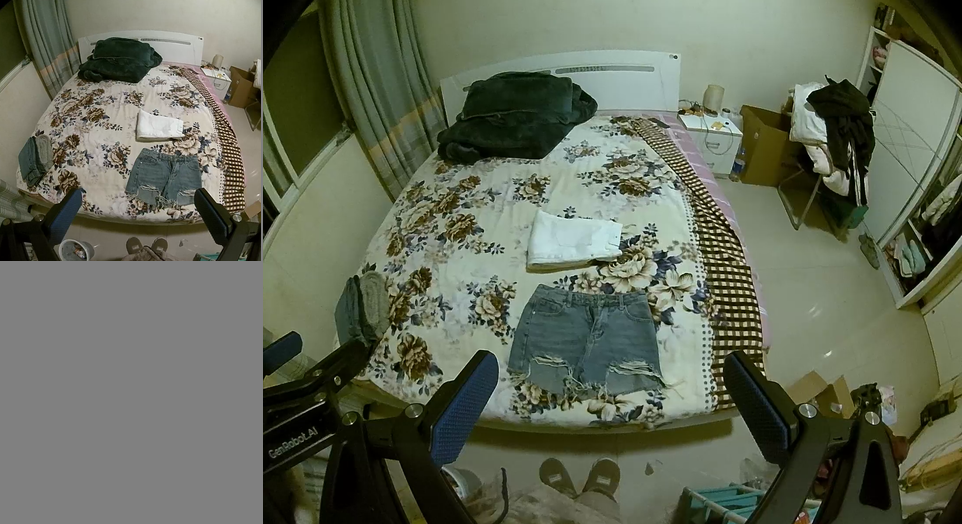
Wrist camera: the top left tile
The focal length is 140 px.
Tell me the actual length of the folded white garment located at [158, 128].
0.356 metres
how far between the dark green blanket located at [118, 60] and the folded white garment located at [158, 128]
1.032 metres
